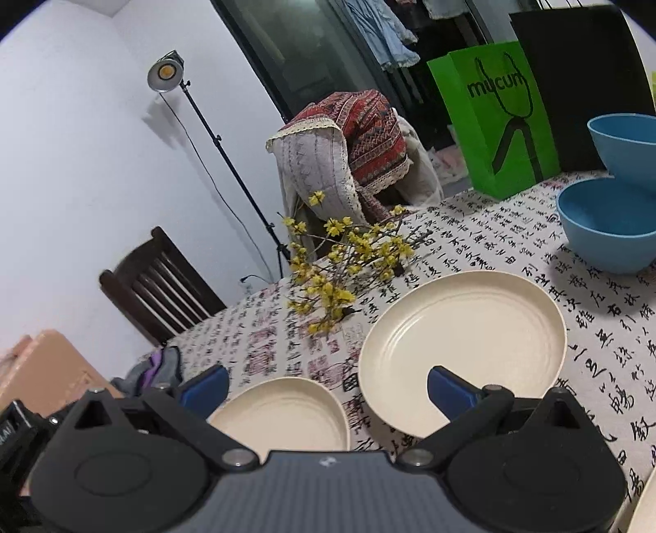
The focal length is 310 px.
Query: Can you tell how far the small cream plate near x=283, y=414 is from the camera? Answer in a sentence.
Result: Seen from the camera, the small cream plate near x=283, y=414 lies at a depth of 12.8 inches.
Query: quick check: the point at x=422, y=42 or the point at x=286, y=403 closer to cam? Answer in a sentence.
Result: Weighing the point at x=422, y=42 against the point at x=286, y=403 for camera distance, the nearer is the point at x=286, y=403.
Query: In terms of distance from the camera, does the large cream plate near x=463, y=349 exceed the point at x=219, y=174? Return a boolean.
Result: False
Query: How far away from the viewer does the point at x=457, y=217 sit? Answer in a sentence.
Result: From where the picture was taken, the point at x=457, y=217 is about 19.8 inches away.
